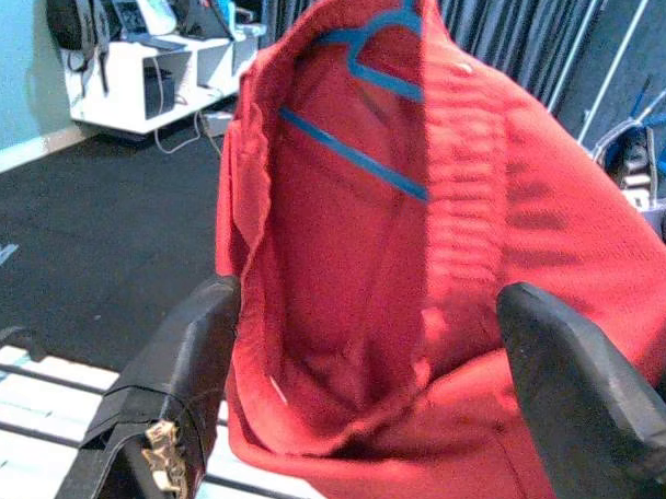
The distance from the camera to the spot at (355, 149) comes out to 0.285 m.
The distance from the camera to the spot at (497, 304) comes out to 0.105 m.
The distance from the camera to the spot at (611, 355) comes out to 0.074 m.
The distance from the camera to the spot at (335, 50) comes out to 0.277 m.
